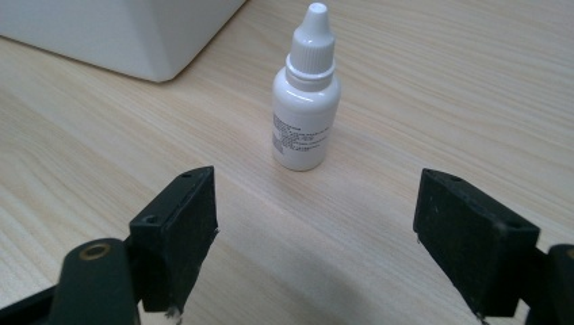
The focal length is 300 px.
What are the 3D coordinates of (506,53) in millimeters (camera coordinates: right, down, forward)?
(184, -91, 244)

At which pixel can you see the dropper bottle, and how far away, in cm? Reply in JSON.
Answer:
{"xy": [306, 100], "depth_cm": 12.6}

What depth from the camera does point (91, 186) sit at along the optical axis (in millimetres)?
155

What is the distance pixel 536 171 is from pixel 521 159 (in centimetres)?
1.0

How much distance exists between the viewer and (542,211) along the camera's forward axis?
0.162 meters

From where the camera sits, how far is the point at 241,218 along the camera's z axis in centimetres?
15.0

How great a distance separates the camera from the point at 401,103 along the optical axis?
0.204 m

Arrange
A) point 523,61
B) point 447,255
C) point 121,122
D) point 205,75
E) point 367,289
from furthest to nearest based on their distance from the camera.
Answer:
point 523,61 → point 205,75 → point 121,122 → point 367,289 → point 447,255

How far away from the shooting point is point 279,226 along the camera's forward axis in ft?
0.486

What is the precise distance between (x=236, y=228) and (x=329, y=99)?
0.077 m

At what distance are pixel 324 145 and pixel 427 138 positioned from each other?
7.8 cm

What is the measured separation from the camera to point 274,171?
0.547 ft

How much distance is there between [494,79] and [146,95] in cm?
25.5

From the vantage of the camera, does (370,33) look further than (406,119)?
Yes

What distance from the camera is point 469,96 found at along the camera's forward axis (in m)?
0.212

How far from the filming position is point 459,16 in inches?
10.69

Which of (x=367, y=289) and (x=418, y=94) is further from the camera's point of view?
(x=418, y=94)

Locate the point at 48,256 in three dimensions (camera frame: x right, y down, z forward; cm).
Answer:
(-10.9, 4.3, 13.4)
